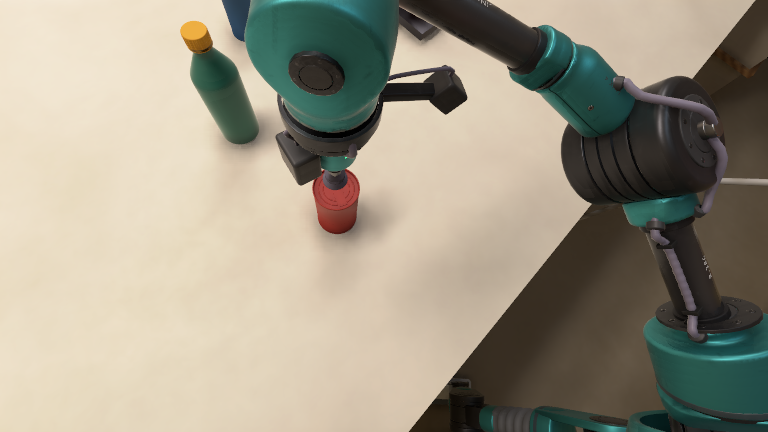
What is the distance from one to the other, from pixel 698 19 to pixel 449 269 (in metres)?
0.969

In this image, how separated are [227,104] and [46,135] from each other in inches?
13.82

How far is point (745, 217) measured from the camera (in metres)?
1.817

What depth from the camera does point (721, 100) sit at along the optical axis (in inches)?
82.00

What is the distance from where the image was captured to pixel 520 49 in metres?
0.237

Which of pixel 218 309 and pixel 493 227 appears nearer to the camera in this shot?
pixel 218 309

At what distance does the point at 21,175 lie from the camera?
0.567 metres

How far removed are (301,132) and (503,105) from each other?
24.47 inches

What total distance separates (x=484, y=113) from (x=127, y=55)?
709 mm

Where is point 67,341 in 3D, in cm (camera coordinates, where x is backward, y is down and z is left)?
(-49.7, 18.0, 45.4)

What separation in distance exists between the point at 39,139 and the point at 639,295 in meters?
2.097

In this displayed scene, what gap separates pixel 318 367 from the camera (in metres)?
0.523

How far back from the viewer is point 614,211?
1738 mm

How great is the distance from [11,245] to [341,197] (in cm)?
51.6

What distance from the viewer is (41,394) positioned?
1.551 ft

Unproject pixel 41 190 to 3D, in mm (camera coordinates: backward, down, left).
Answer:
(-563, -41, 556)

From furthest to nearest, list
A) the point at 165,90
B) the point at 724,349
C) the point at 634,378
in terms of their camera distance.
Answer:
the point at 634,378
the point at 165,90
the point at 724,349

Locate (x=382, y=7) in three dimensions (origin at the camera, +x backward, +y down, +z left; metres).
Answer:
(-0.152, -0.092, 0.001)

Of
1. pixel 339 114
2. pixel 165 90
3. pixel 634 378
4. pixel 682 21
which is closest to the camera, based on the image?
pixel 339 114

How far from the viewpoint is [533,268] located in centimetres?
61.6

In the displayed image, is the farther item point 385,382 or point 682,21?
point 682,21

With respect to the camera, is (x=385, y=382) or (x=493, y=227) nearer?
(x=385, y=382)

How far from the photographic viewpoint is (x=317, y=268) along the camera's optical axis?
0.572 m
